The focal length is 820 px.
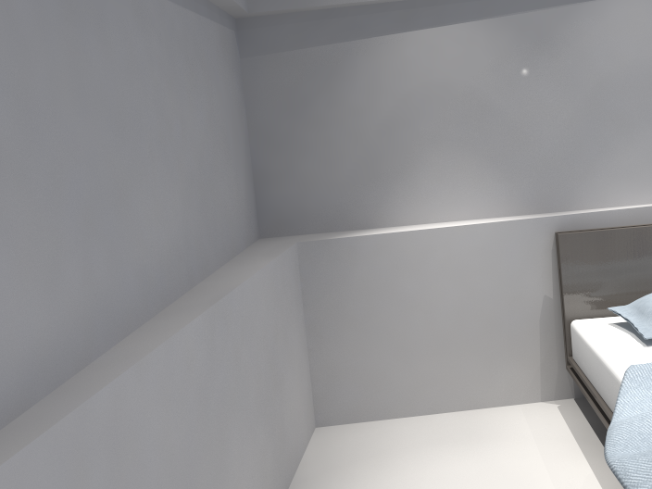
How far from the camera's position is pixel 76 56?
2010 millimetres

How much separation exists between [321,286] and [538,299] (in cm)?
104

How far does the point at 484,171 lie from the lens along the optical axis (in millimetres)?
4013

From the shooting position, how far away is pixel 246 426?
2793 millimetres

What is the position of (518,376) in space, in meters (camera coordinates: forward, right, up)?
(3.97, 0.93, -0.64)

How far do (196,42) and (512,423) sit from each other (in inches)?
85.6

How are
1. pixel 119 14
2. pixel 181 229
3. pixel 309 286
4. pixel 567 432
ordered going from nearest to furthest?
pixel 119 14 < pixel 181 229 < pixel 567 432 < pixel 309 286

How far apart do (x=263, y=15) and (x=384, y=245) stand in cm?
128

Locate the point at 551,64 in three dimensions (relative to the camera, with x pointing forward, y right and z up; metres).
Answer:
(3.91, 1.09, 0.87)

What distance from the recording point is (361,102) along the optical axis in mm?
4025

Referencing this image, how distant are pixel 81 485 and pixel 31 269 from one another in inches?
17.2

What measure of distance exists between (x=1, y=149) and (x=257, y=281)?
5.12 feet

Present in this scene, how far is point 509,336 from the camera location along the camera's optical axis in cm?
394

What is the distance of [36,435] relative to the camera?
1481mm

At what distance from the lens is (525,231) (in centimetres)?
388

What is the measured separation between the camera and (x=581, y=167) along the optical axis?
397 cm

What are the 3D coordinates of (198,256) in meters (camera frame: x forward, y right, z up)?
(2.99, -0.46, -0.04)

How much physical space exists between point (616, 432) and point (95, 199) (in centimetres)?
156

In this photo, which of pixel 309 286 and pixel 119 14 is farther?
pixel 309 286

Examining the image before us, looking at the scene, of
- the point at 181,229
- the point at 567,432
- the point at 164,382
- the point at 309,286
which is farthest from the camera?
the point at 309,286

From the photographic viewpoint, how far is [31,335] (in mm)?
1681

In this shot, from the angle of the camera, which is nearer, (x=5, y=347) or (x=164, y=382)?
(x=5, y=347)

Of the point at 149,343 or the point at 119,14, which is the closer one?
the point at 149,343
